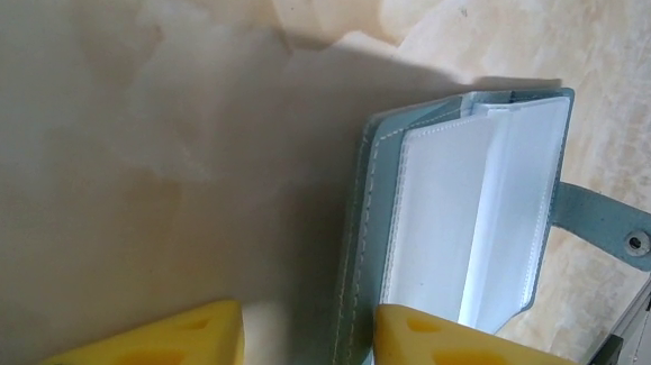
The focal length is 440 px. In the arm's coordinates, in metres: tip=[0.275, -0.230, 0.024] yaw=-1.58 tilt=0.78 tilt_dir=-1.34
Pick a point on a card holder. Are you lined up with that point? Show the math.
Card holder: at (459, 215)
Where the gripper would land if lowered vertically: (275, 301)
Gap right in the image ≈ 0.060 m
Gap up in the image ≈ 0.008 m
Image right, in the arm's axes = (cos(yaw), sin(yaw)) = (cos(-1.58), sin(-1.58)) = (-0.009, -1.000)
Image up, in the arm's axes = (-sin(yaw), cos(yaw)) = (1.000, -0.009)
Move = gap right × image right + gap up × image up = 0.060 × (-0.009, -1.000) + 0.008 × (1.000, -0.009) = (0.007, -0.060) m
New position = tip + move = (0.275, -0.230) + (0.007, -0.060) = (0.282, -0.290) m
Length of the move = √(0.007² + (-0.060)²) = 0.060 m
Lined up (within 0.02 m)? 0.060 ≥ 0.02, so no
